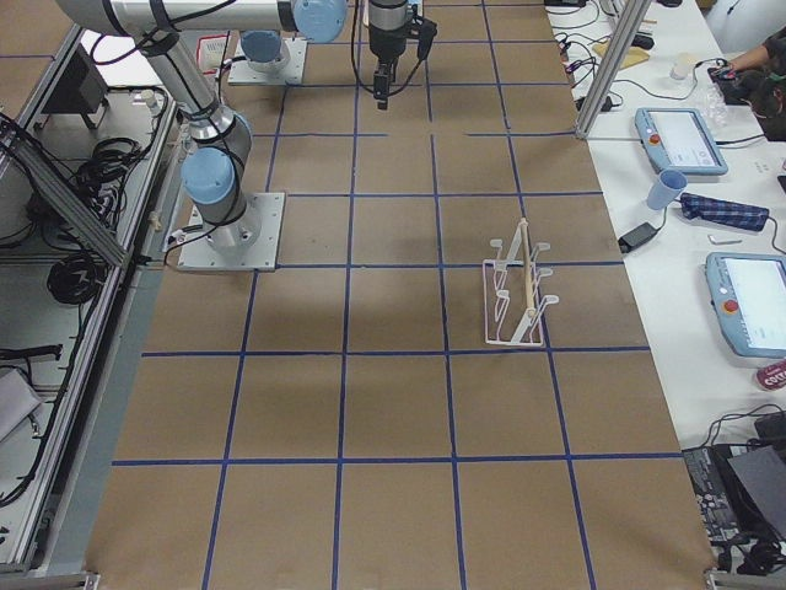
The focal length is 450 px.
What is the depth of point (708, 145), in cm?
145.1
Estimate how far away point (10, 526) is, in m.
1.473
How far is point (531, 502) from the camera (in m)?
0.901
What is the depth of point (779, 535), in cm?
83.4
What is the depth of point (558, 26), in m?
1.829
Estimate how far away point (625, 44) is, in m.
1.133
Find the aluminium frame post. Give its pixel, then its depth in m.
(631, 25), 1.097 m
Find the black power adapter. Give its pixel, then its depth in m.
(646, 231), 1.299 m
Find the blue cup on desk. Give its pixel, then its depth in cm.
(671, 183), 131.2 cm
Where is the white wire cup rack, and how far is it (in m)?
(513, 305), 1.118 m
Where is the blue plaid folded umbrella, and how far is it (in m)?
(743, 216), 1.305 m
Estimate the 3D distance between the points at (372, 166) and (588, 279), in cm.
68.5
